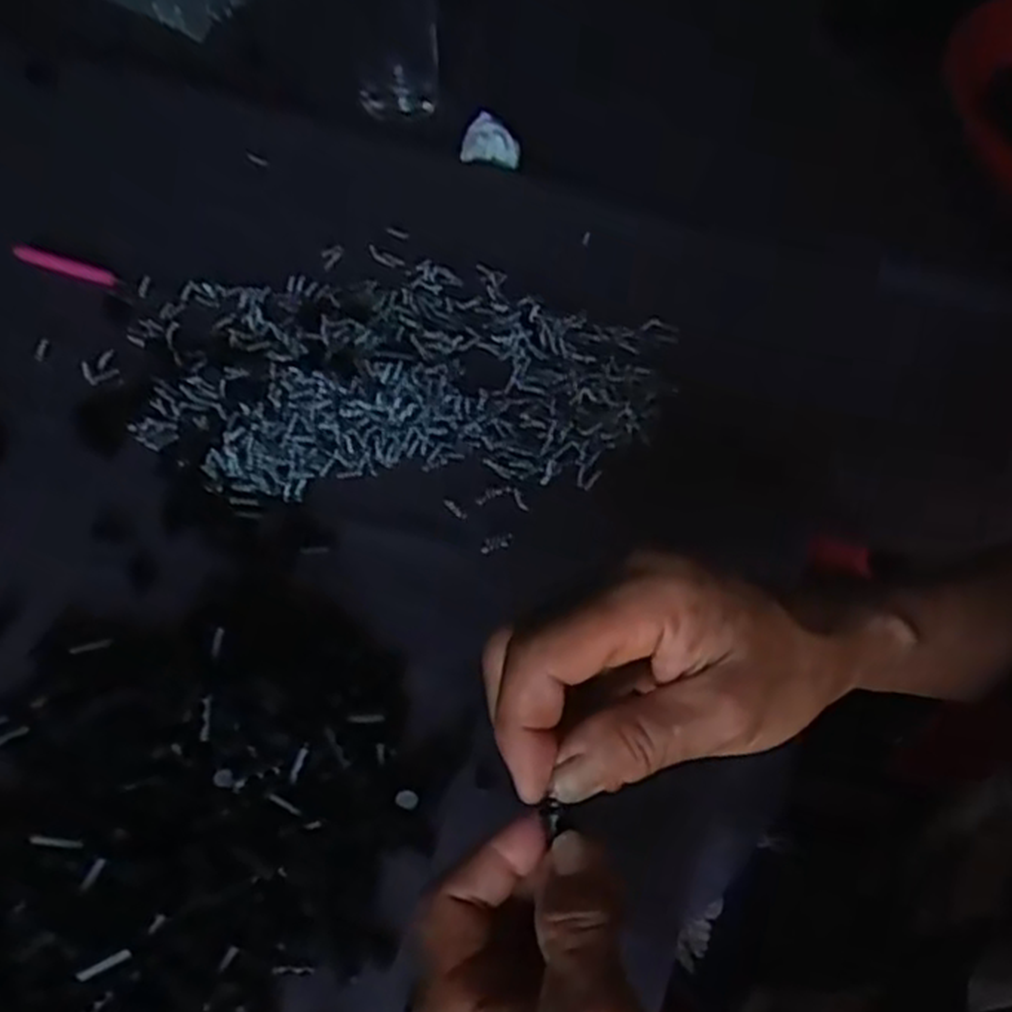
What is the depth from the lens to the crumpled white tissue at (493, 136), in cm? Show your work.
Edges: (460, 149), (520, 149)
Real size across the view ≈ 4.0 cm
Size in pixels = 520 − 460 = 60 px
Focal length ≈ 940 px
Depth = focal length × real size ÷ size in pixels = 940 × 4.0 ÷ 60 = 62.7 cm
